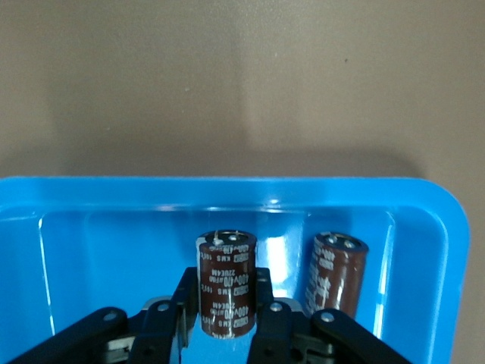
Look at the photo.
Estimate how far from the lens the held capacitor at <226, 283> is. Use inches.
5.3
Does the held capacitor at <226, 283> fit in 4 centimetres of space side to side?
Yes.
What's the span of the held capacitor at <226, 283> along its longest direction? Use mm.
50
